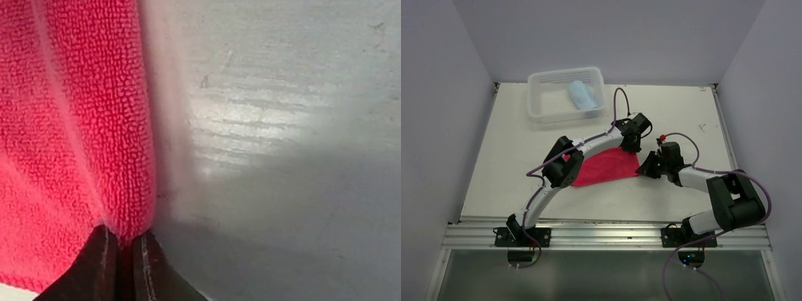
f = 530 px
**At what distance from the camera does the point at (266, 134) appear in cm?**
~12.4 cm

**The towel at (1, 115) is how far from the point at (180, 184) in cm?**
~6.1 cm

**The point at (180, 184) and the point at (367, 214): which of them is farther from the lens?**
the point at (180, 184)

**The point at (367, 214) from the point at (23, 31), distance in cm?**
~10.0 cm

